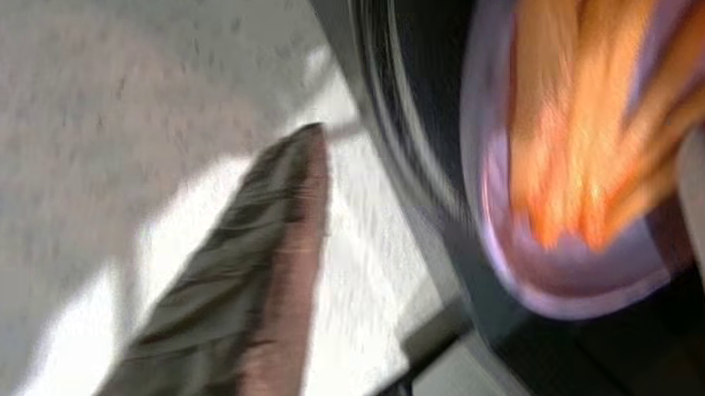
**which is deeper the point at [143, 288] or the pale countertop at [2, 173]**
The point at [143, 288].

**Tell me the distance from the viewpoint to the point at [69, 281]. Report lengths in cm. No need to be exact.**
About 23 cm.

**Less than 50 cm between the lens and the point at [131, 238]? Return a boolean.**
True

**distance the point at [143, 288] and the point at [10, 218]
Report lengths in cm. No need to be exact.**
About 5 cm.

